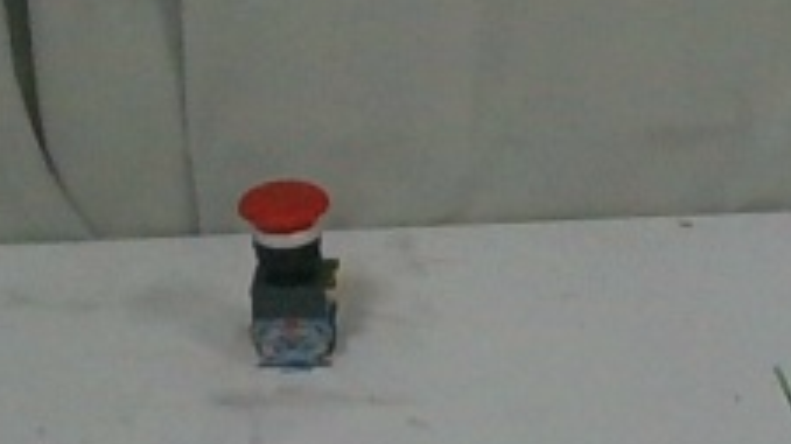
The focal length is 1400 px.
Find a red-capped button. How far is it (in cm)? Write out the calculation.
Pixel: (288, 204)
Edge pixels: (239, 208), (327, 208)
Span in the image = 327 − 239 = 88 px
Physical span ≈ 3.7 cm
Distance from the camera = focal length × physical span / span in the image = 1400 × 3.7 / 88 = 58.9 cm
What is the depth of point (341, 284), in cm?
67.6
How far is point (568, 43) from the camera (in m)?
0.655
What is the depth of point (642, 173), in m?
0.704
